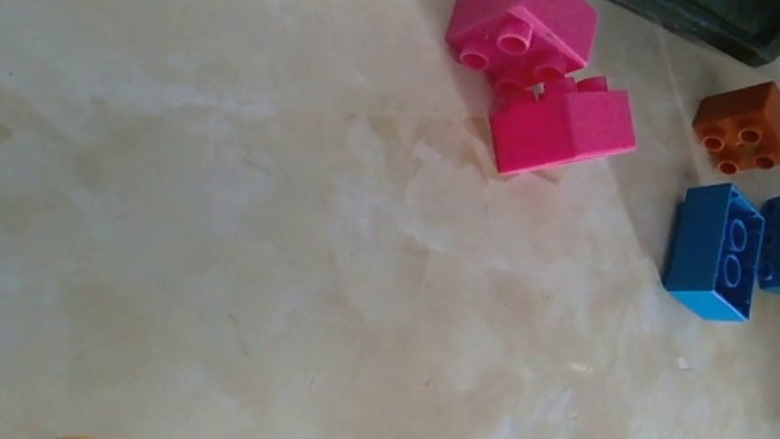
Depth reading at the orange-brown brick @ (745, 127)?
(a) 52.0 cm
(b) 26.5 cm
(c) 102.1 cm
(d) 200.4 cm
(b) 26.5 cm
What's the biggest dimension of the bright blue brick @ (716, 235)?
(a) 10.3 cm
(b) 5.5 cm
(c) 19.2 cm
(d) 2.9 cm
(b) 5.5 cm
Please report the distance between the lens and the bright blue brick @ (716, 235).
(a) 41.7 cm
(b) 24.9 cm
(b) 24.9 cm
